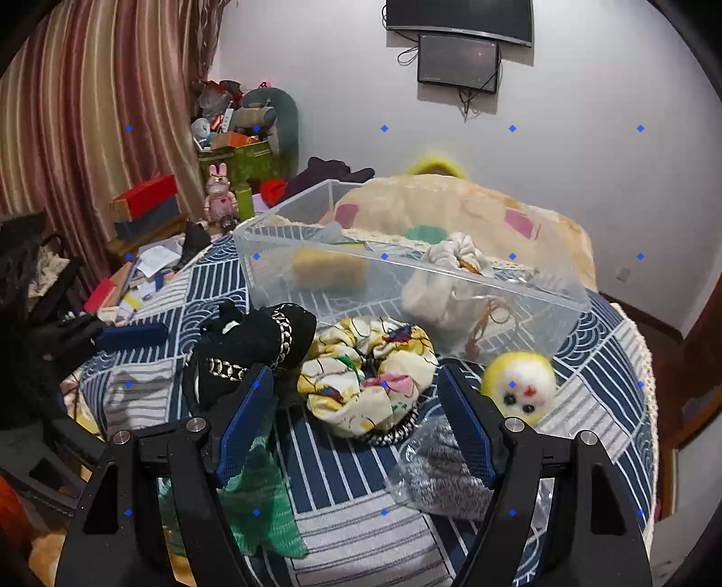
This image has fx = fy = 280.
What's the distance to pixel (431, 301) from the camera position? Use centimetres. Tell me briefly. Close to 16.7 cm.
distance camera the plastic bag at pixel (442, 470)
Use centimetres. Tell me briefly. About 11.6 cm.
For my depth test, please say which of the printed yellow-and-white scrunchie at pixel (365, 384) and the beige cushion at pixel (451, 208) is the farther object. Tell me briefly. Looks like the beige cushion.
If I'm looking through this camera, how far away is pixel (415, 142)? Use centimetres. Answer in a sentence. The camera is 131.4 cm from pixel (415, 142).
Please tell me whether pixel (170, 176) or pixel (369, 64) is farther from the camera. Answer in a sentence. The more distant is pixel (369, 64).
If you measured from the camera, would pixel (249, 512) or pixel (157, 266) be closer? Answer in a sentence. Pixel (249, 512) is in front.
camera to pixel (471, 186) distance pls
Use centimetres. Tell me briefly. 70.4 cm.
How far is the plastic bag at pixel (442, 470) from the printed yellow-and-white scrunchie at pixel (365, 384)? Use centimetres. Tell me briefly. Around 6.3 cm, point to point.
